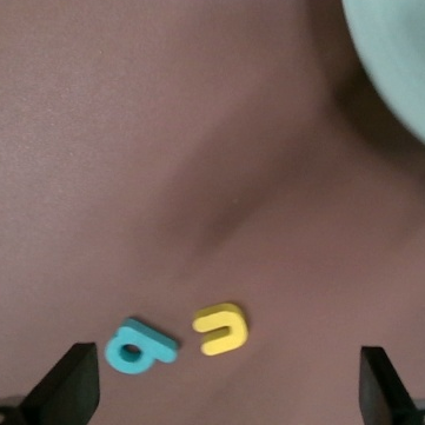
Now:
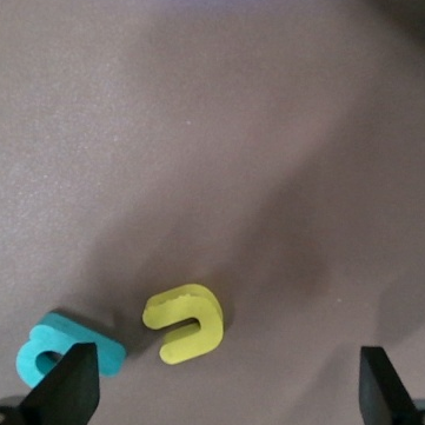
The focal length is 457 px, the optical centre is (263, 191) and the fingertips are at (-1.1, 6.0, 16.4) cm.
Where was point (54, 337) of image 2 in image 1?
[133, 335]
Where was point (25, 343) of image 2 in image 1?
[113, 338]
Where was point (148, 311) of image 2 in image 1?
[196, 320]
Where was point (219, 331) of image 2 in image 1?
[244, 335]
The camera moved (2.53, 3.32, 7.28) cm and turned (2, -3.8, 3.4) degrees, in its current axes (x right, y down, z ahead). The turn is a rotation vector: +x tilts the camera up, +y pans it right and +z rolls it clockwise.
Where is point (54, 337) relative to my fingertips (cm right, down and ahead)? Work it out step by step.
In image 1: (133, 335)
Lens distortion: small
Corrected for the turn = (133, 335) rotated by (-2, 3.8, -3.4) degrees = (173, 357)
Disparity in x = 173 − 54 = 119 px
Pixels from centre = 173 − 263 = -90 px
Depth = (focal length × move right − pixels from centre × move ahead) ÷ disparity = (457 × 2.53 − (-90) × 7.28) ÷ 119 = (1156.21 − (-655.2)) ÷ 119 = 1811.41 ÷ 119 = 15.2 cm
Right of the camera = (x − centre x) × depth ÷ focal length = (54 − 263) × 15.2 ÷ 457 = -7.0 cm
Down from the camera = (y − centre y) × depth ÷ focal length = (337 − 191) × 15.2 ÷ 457 = 4.9 cm
From the fingertips = (right, down, depth) − fingertips = (-7.0, 4.9, 15.2) − (-1.1, 6.0, 16.4) = (-5.9, -1.1, -1.2) cm
Is that point where the fingertips would close? no
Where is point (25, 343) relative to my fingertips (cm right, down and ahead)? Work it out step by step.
In image 1: (113, 338)
Lens distortion: small
Corrected for the turn = (113, 338) rotated by (-2, 3.8, -3.4) degrees = (154, 361)
Disparity in x = 154 − 25 = 129 px
Pixels from centre = 154 − 263 = -109 px
Depth = (focal length × move right − pixels from centre × move ahead) ÷ disparity = (457 × 2.53 − (-109) × 7.28) ÷ 129 = (1156.21 − (-793.52)) ÷ 129 = 1949.73 ÷ 129 = 15.1 cm
Right of the camera = (x − centre x) × depth ÷ focal length = (25 − 263) × 15.1 ÷ 457 = -7.9 cm
Down from the camera = (y − centre y) × depth ÷ focal length = (343 − 191) × 15.1 ÷ 457 = 5.0 cm
From the fingertips = (right, down, depth) − fingertips = (-7.9, 5.0, 15.1) − (-1.1, 6.0, 16.4) = (-6.8, -1.0, -1.3) cm
Is that point where the fingertips would close? no
